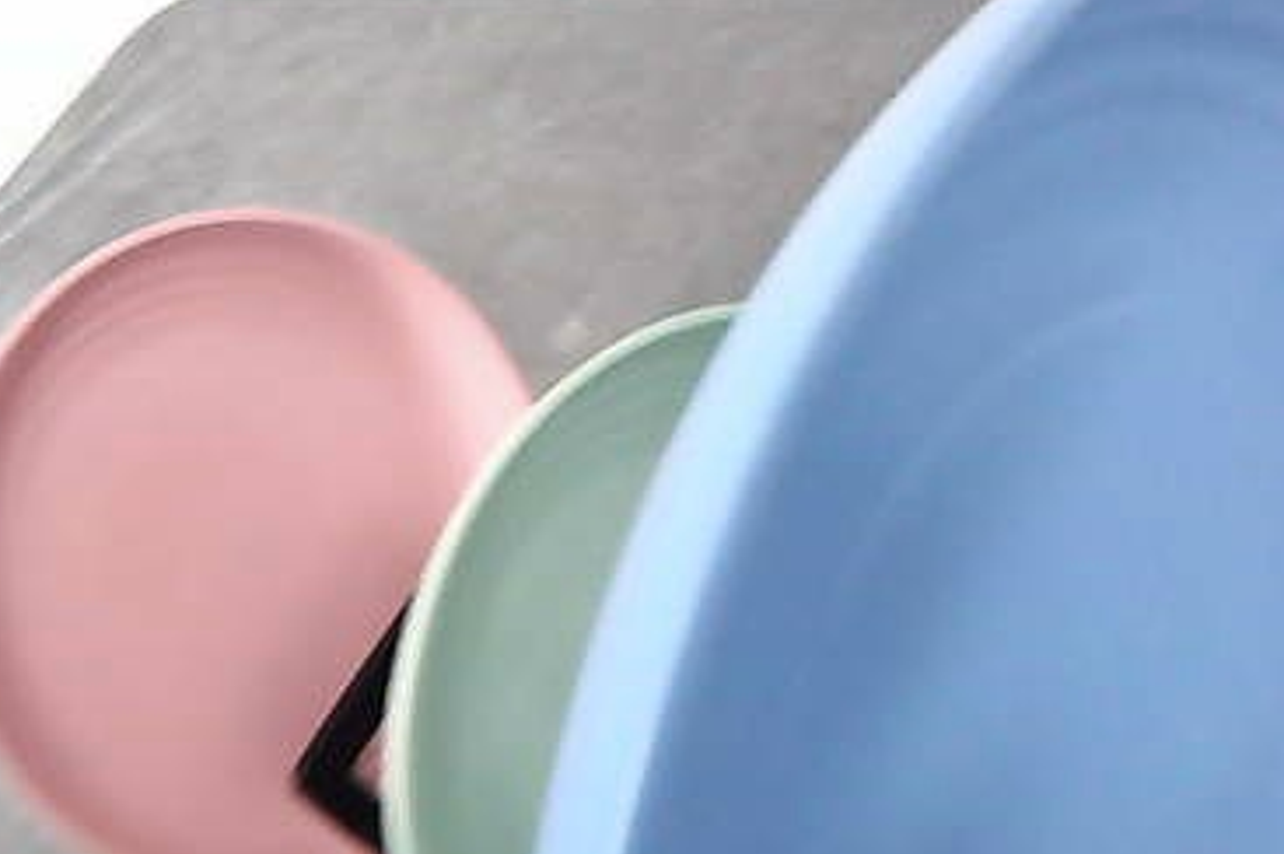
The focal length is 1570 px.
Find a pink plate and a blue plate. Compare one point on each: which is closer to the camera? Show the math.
Pink plate: pixel (204, 470), depth ≈ 46.1 cm
Blue plate: pixel (1089, 778), depth ≈ 17.5 cm
Depths: 17.5 < 46.1
Closer: blue plate
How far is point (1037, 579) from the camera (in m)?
0.160
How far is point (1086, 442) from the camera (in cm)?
15.9
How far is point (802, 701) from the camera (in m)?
0.140
